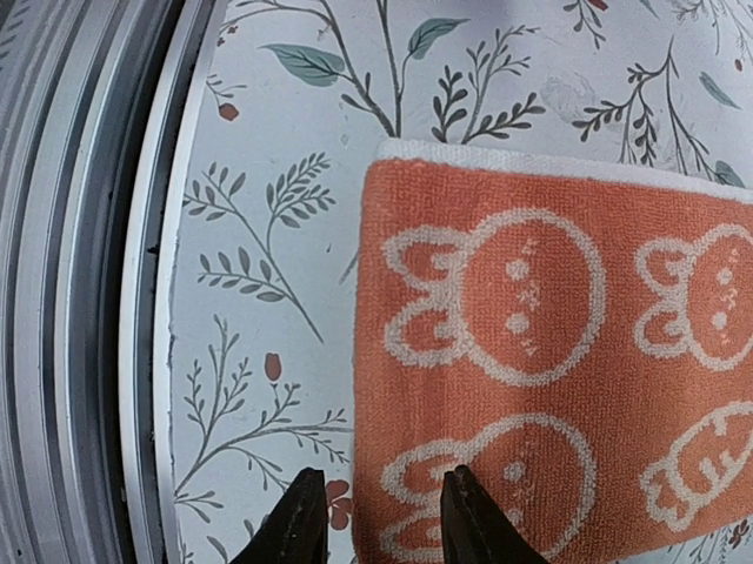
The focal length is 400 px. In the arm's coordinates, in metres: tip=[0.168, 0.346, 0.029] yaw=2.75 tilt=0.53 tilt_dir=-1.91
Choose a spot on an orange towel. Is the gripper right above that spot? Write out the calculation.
Orange towel: at (555, 320)
Going straight down, the gripper lands at: (384, 476)
Error right in the picture ~ 0.049 m
Error up in the picture ~ 0.041 m
Picture right, in the arm's axes = (cos(yaw), sin(yaw)) = (cos(2.75), sin(2.75)) = (-0.924, 0.382)
Picture up, in the arm's axes = (-sin(yaw), cos(yaw)) = (-0.382, -0.924)
Move = error right * picture right + error up * picture up = 0.049 * (-0.924, 0.382) + 0.041 * (-0.382, -0.924) = (-0.061, -0.019) m
Goal = tip + move = (0.168, 0.346) + (-0.061, -0.019) = (0.107, 0.327) m
Length of the move = sqrt((-0.061)**2 + (-0.019)**2) = 0.064 m
Lined up (within 0.02 m)? 0.064 >= 0.02, so no
